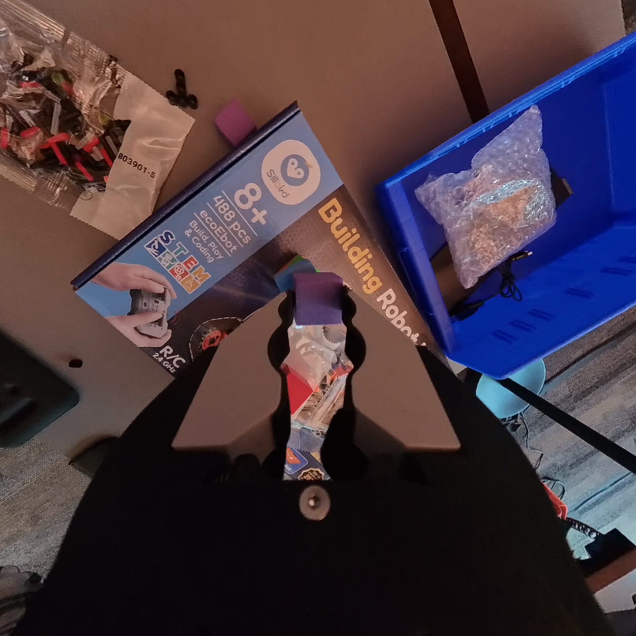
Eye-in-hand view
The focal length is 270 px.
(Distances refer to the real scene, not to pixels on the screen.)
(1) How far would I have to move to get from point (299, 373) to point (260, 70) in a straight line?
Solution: approximately 10.4 inches
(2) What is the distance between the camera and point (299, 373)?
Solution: approximately 9.1 inches
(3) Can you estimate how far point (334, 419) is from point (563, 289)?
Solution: approximately 11.5 inches
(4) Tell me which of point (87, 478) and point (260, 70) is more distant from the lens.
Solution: point (87, 478)
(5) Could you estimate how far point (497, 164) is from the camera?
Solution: approximately 9.3 inches
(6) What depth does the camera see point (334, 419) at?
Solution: approximately 9.9 inches
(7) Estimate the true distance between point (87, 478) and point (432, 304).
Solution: approximately 60.3 inches
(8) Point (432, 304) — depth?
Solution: approximately 10.9 inches
